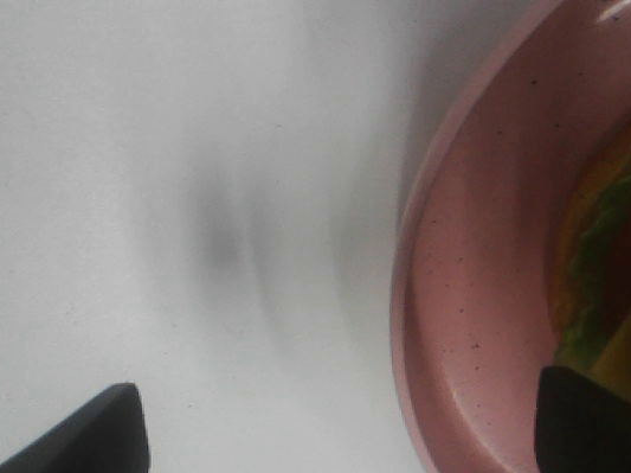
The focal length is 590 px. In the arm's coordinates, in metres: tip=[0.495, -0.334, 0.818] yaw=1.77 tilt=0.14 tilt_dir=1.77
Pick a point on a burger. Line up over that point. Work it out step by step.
Burger: at (630, 283)
Where the gripper would land: (299, 296)
Gap right in the image ≈ 0.081 m
Gap up in the image ≈ 0.014 m
Image right, in the arm's axes = (cos(yaw), sin(yaw)) = (cos(1.77), sin(1.77)) = (-0.198, 0.980)
Image up, in the arm's axes = (-sin(yaw), cos(yaw)) = (-0.980, -0.198)
Move = gap right × image right + gap up × image up = 0.081 × (-0.198, 0.980) + 0.014 × (-0.980, -0.198) = (-0.030, 0.077) m
Target = tip + move = (0.495, -0.334) + (-0.030, 0.077) = (0.465, -0.257) m
Distance to move = √((-0.030)² + 0.077²) = 0.083 m
Lined up already (within 0.02 m)? 0.083 ≥ 0.02, so no
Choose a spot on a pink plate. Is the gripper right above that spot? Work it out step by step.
Pink plate: at (580, 62)
Where the gripper would land: (299, 296)
Gap right in the image ≈ 0.073 m
Gap up in the image ≈ 0.066 m
Image right, in the arm's axes = (cos(yaw), sin(yaw)) = (cos(1.77), sin(1.77)) = (-0.198, 0.980)
Image up, in the arm's axes = (-sin(yaw), cos(yaw)) = (-0.980, -0.198)
Move = gap right × image right + gap up × image up = 0.073 × (-0.198, 0.980) + 0.066 × (-0.980, -0.198) = (-0.079, 0.058) m
Target = tip + move = (0.495, -0.334) + (-0.079, 0.058) = (0.416, -0.276) m
Distance to move = √((-0.079)² + 0.058²) = 0.098 m
Lined up (within 0.02 m)? 0.098 ≥ 0.02, so no
